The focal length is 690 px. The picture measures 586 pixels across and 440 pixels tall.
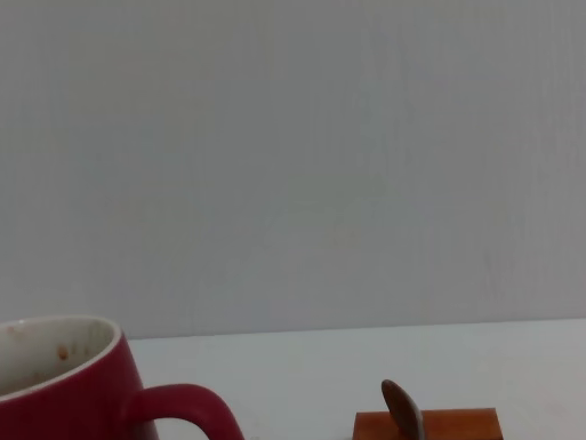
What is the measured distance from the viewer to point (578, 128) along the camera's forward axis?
1.321 ft

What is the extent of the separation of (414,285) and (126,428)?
264mm

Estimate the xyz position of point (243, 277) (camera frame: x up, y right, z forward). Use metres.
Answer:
(-0.038, -0.033, 0.458)

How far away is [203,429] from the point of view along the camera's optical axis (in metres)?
0.207

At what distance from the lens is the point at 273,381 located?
1.283 ft

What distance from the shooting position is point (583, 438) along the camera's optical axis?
0.299 m

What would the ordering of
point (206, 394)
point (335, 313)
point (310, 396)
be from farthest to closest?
point (335, 313) > point (310, 396) > point (206, 394)

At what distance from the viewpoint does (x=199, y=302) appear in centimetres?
46.8

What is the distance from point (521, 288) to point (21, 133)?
333 millimetres

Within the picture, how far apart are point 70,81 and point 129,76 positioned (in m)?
0.039

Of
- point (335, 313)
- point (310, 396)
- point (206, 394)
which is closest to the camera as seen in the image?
point (206, 394)

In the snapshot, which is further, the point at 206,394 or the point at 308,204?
the point at 308,204

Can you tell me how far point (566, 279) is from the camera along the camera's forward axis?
1.398ft

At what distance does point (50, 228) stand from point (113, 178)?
0.058 metres

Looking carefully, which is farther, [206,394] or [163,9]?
[163,9]

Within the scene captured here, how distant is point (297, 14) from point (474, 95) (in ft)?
0.375

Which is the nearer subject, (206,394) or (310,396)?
(206,394)

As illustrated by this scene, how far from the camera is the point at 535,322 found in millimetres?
432

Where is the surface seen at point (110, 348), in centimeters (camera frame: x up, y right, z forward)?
(-4.0, -5.7, 21.7)

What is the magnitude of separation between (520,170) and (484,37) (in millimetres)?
82

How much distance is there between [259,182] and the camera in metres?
0.438

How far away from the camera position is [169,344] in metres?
0.467

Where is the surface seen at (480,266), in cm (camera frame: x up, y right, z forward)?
(-2.9, 11.7, 43.2)
